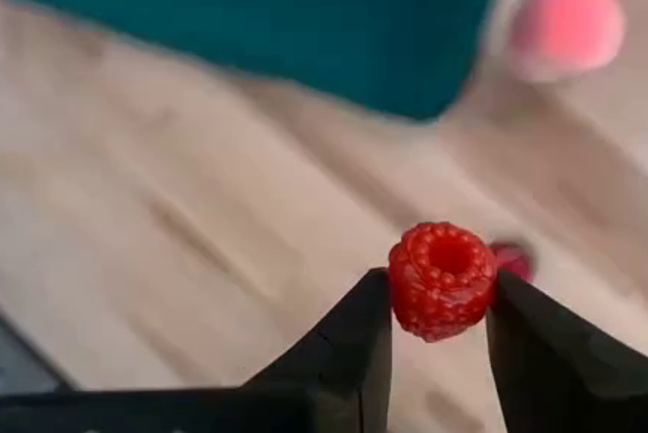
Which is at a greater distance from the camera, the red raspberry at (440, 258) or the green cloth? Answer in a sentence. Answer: The green cloth is further.
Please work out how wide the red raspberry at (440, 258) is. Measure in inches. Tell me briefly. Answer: Something like 0.8 inches.
